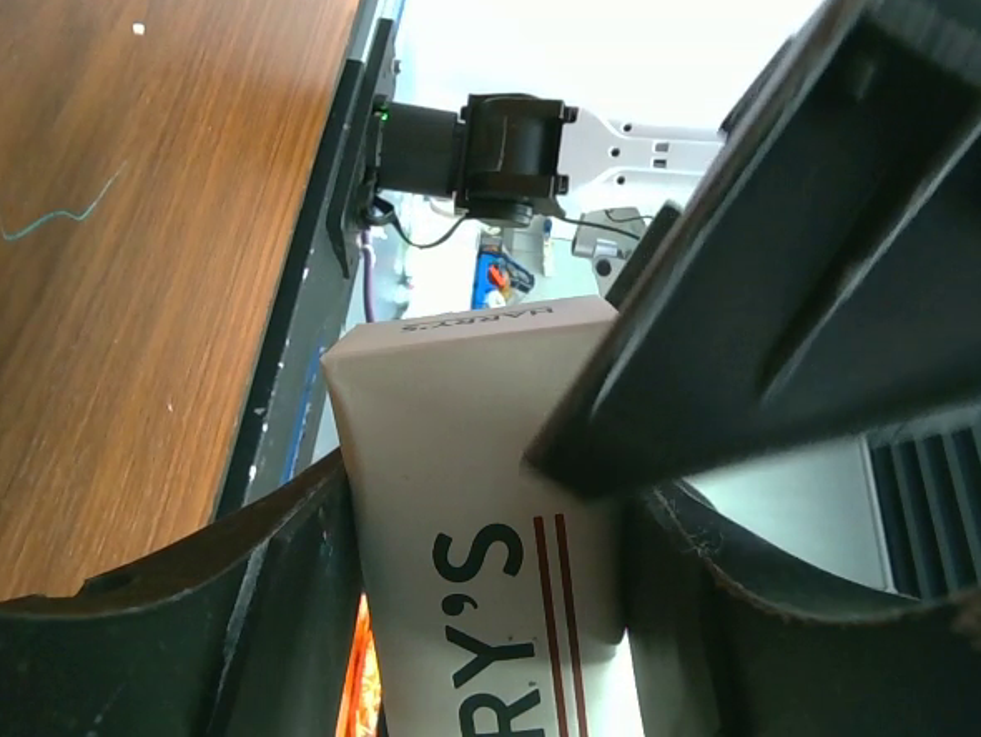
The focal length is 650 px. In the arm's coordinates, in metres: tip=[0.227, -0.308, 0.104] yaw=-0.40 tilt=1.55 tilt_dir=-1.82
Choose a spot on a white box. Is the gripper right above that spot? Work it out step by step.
White box: pixel (491, 578)
Where the gripper would land: (41, 408)
Offset right in the image ≈ 0.006 m
Offset up in the image ≈ 0.036 m (measured in the arm's xy plane; from this camera angle, the point appears below the landing spot)
Image right, in the arm's axes = (cos(yaw), sin(yaw)) = (cos(-0.40), sin(-0.40)) = (0.921, -0.389)
Image up, in the arm's axes = (-sin(yaw), cos(yaw)) = (0.389, 0.921)
Move = offset right · image right + offset up · image up = 0.006 · (0.921, -0.389) + 0.036 · (0.389, 0.921) = (0.020, 0.031) m
Target = tip + move = (0.227, -0.308) + (0.020, 0.031) = (0.247, -0.277) m
Distance to move = √(0.020² + 0.031²) = 0.037 m
Lined up (within 0.02 m)? 0.037 ≥ 0.02, so no
